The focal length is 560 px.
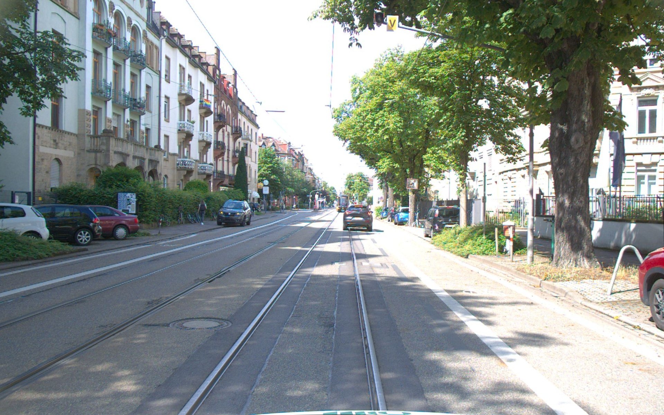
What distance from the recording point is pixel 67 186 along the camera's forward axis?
30.5 meters

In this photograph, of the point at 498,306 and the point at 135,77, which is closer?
the point at 498,306

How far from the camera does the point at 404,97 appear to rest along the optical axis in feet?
129

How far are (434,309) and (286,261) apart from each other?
284 inches

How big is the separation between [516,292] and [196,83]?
56490mm

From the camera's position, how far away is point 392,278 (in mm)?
12080

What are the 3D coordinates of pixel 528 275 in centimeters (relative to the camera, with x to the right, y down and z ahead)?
(440, 157, 1286)

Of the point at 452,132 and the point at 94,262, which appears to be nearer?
the point at 94,262

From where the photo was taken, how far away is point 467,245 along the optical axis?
19.3 metres

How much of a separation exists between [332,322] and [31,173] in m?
28.0

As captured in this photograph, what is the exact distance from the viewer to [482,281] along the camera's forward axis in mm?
12171

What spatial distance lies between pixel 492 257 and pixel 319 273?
661 centimetres

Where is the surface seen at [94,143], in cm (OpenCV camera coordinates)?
(-1536, -366, 3529)

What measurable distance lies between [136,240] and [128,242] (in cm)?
125

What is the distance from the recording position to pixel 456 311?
8.36 m

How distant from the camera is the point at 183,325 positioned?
7.12 metres

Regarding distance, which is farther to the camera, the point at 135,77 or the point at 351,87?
the point at 351,87

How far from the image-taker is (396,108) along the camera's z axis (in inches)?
1549

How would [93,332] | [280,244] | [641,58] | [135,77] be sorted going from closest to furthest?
[93,332] < [641,58] < [280,244] < [135,77]

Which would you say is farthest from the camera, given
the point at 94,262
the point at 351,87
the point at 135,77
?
the point at 351,87

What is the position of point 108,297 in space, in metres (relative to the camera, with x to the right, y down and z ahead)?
(-3.66, 1.42, 8.93)

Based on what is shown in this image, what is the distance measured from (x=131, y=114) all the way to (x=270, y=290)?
36.6 m

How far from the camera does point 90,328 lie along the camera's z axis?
6.94m
